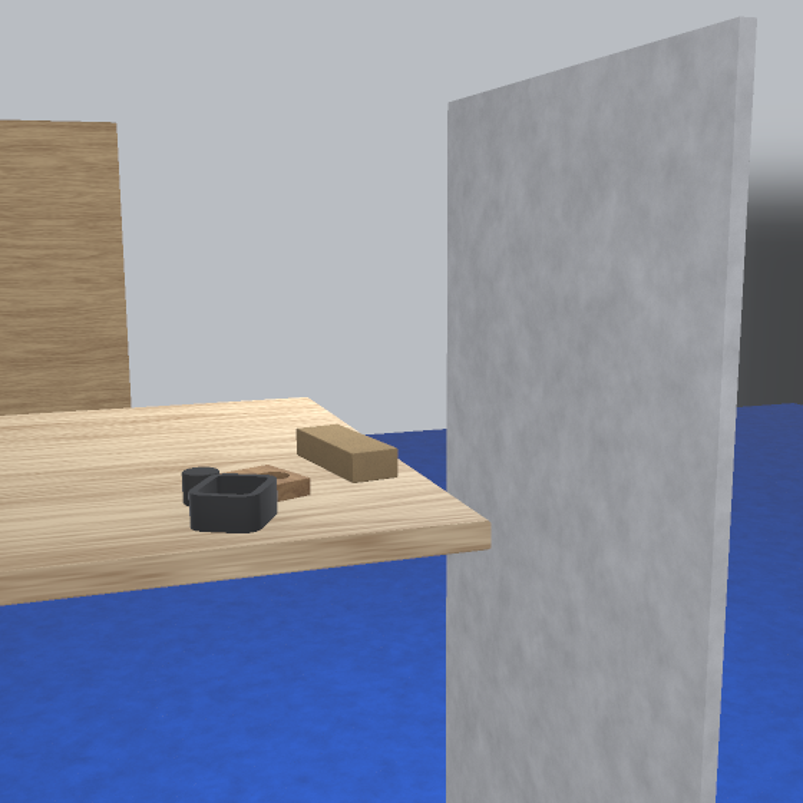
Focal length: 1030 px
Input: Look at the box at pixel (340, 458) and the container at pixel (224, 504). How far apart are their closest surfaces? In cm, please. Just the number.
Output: 13
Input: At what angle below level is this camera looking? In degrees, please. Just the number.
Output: 10
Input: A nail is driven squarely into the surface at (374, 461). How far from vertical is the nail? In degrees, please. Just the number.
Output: 90
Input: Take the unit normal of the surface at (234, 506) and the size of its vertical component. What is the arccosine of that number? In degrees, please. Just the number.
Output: 90
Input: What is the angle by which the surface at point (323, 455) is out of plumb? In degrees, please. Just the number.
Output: 0
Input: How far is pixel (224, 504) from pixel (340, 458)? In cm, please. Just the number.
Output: 23
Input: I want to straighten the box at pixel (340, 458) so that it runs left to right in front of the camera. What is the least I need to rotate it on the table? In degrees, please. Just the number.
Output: 62
